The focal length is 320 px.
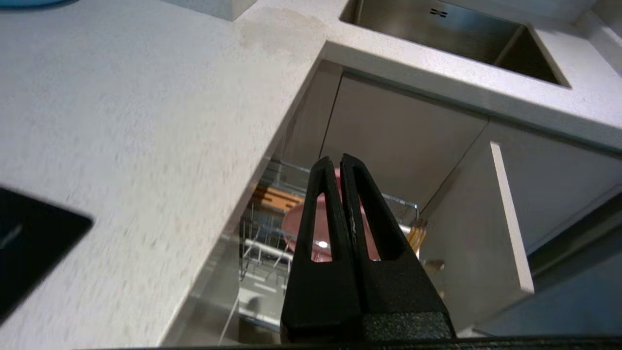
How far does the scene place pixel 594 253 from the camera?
28.50 inches

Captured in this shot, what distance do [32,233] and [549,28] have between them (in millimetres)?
1195

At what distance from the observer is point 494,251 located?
0.46m

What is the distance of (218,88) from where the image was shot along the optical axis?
41.0 cm

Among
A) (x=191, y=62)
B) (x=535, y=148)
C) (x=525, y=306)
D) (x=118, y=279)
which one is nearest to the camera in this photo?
(x=118, y=279)

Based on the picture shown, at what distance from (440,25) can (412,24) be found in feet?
0.29

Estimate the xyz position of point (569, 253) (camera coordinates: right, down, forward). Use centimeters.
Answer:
(66.4, 19.0, 79.2)

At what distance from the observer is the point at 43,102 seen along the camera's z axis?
0.34 m

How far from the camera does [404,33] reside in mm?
1059

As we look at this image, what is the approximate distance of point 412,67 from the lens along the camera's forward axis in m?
0.58

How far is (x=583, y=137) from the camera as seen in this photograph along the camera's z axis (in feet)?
1.90

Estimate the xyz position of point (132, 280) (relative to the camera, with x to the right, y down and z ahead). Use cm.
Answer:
(-13.8, 7.9, 24.3)

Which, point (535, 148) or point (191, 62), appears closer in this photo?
point (191, 62)

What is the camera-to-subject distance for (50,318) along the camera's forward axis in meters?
0.22

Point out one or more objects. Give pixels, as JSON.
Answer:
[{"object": "plate", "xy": [292, 221]}]

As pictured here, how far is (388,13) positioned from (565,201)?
0.75 meters

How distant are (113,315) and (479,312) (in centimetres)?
46.1
